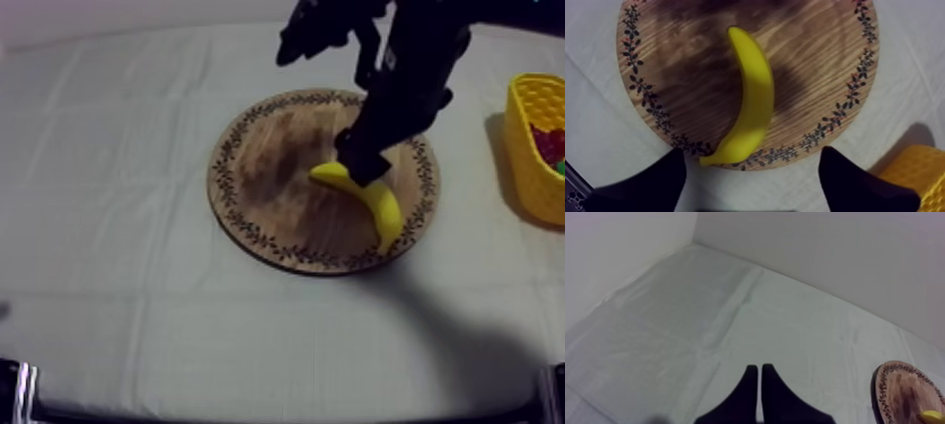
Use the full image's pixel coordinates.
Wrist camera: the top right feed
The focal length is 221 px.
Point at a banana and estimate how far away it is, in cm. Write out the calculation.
Location: (754, 101)
Edges: (730, 163), (756, 41)
Apparent size = √((756 − 730)² + (163 − 41)²) = 125 px
Actual size ≈ 12.4 cm
Depth = focal length × actual size ÷ apparent size = 221 × 12.4 ÷ 125 = 21.9 cm
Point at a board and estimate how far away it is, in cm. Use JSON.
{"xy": [678, 67], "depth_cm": 21.7}
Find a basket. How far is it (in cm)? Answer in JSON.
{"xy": [910, 170], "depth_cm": 24.4}
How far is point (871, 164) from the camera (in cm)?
28.9
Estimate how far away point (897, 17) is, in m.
0.240
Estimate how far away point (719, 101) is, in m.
0.232
